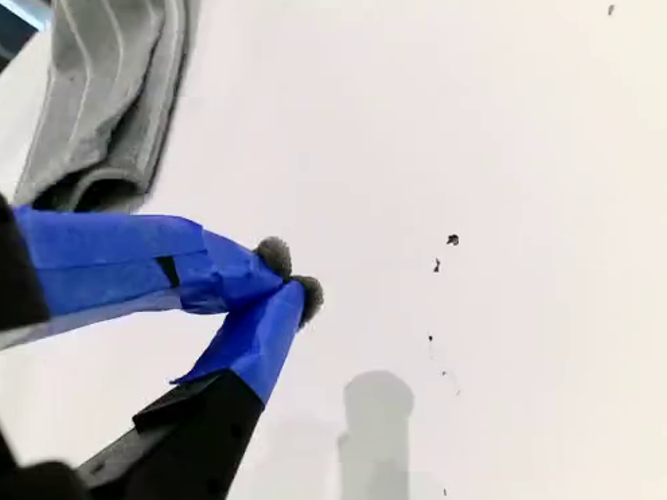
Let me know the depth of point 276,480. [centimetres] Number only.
17.4
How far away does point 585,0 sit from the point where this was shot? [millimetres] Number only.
178
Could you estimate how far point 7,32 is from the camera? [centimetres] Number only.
216.9
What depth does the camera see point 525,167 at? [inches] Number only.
6.6
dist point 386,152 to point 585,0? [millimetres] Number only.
75
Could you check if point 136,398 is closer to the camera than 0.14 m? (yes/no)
No
